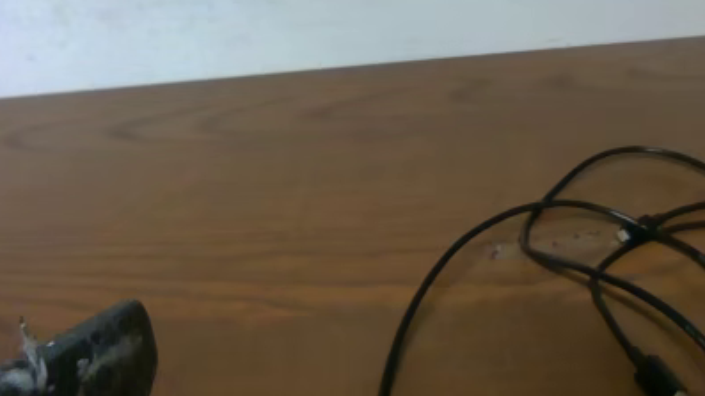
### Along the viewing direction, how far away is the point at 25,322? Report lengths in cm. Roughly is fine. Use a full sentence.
From the viewpoint of this photo, the point at 25,322 is 38cm away.

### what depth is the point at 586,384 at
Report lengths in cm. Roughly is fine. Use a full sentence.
By my estimate, the point at 586,384 is 26cm from the camera.

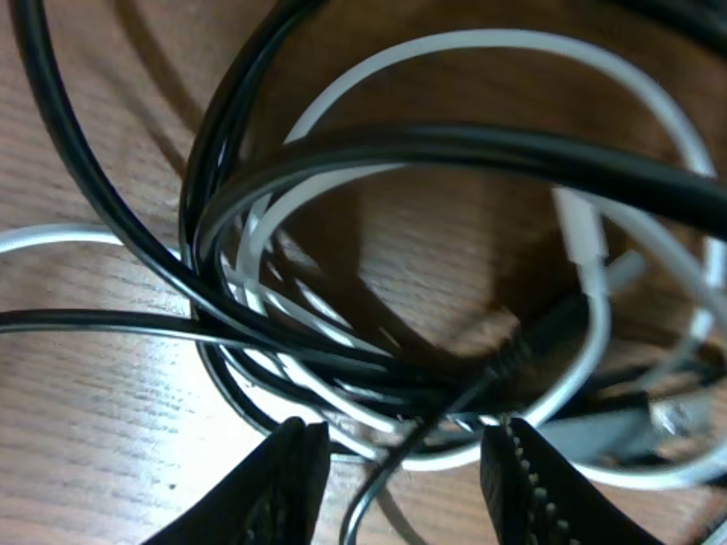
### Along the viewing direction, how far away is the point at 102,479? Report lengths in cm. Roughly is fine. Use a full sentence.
From the viewpoint of this photo, the point at 102,479 is 14cm away.

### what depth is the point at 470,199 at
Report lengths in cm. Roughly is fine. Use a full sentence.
By my estimate, the point at 470,199 is 11cm from the camera.

